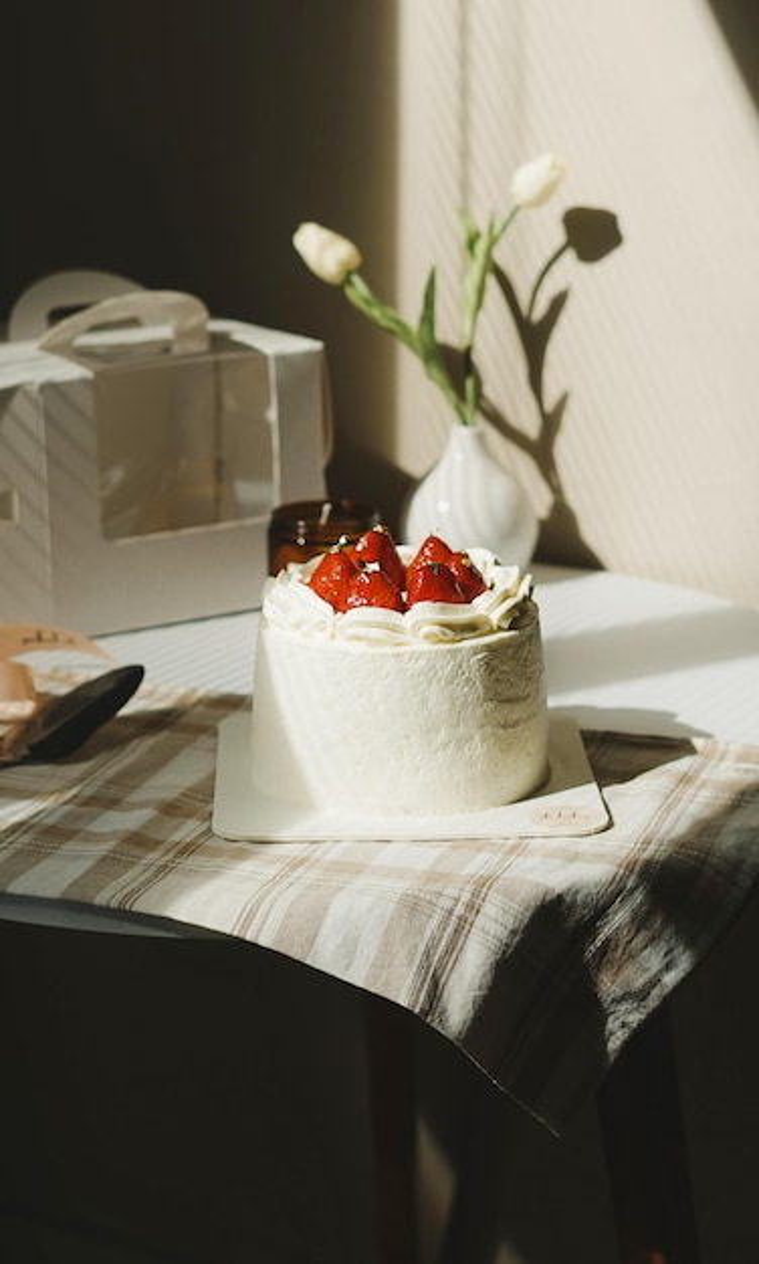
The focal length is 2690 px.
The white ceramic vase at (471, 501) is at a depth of 1.90 m.
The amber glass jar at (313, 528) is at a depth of 1.78 m.
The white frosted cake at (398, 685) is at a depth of 1.42 m.
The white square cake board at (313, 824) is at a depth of 1.44 m.
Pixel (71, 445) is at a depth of 1.82 m.
